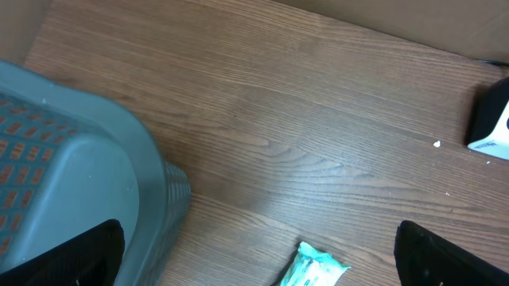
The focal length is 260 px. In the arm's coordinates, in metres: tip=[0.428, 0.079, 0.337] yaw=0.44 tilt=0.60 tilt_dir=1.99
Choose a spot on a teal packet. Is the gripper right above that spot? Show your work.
Teal packet: pixel (315, 270)
Where the gripper would land: (251, 193)
Offset right in the picture ≈ 0.097 m
Offset up in the picture ≈ -0.110 m
Picture right, in the arm's axes = (cos(yaw), sin(yaw)) = (cos(0.44), sin(0.44)) = (0.905, 0.426)
Picture up, in the arm's axes = (-sin(yaw), cos(yaw)) = (-0.426, 0.905)
Move = offset right × picture right + offset up × picture up = 0.097 × (0.905, 0.426) + (-0.110) × (-0.426, 0.905) = (0.135, -0.058) m
Target = tip + move = (0.428, 0.079) + (0.135, -0.058) = (0.563, 0.021) m
Length of the move = √(0.135² + (-0.058)²) = 0.147 m
Lined up (within 0.02 m)? 0.147 ≥ 0.02, so no
